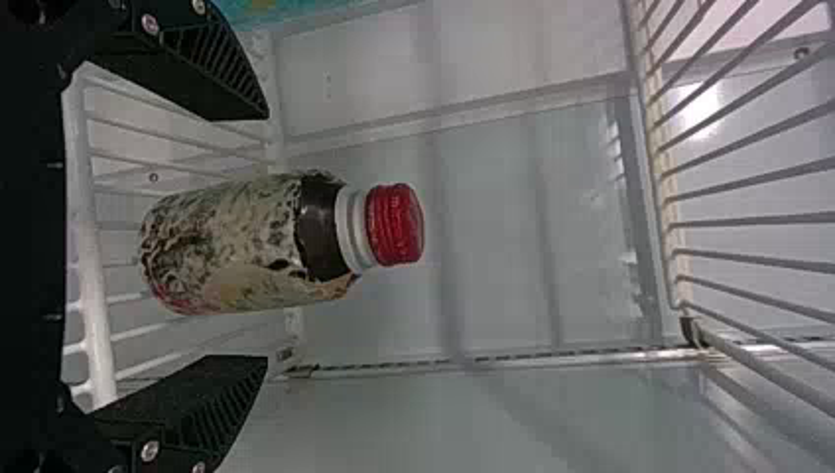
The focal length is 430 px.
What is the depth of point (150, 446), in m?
0.104
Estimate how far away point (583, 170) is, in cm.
31.9
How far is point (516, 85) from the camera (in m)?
0.314
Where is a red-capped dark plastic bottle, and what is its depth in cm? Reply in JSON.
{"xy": [262, 243], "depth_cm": 18.2}
